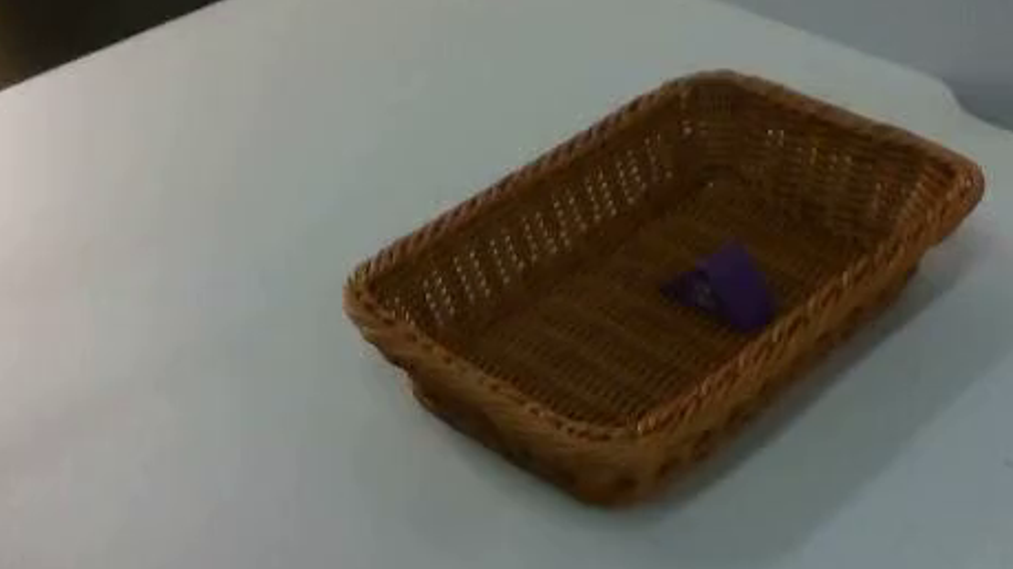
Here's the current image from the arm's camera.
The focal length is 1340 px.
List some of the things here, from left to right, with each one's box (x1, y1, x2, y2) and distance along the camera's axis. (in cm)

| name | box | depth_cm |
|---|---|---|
| brown wicker basket | [344, 73, 984, 505] | 71.0 |
| purple object | [662, 243, 775, 333] | 68.9 |

